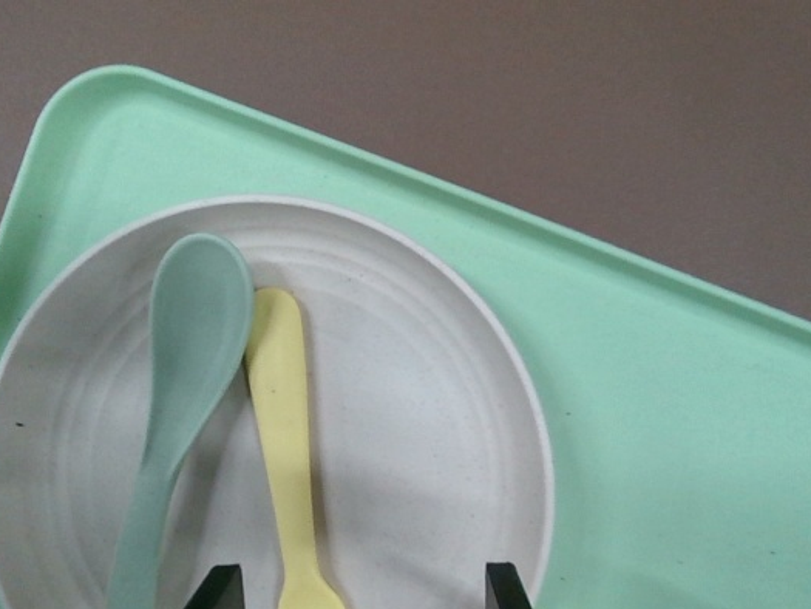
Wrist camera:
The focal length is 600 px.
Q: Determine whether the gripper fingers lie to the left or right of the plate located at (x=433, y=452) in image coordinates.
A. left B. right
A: A
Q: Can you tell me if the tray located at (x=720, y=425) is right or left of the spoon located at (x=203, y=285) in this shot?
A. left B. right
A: B
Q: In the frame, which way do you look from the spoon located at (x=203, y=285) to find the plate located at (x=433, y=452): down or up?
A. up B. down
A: B
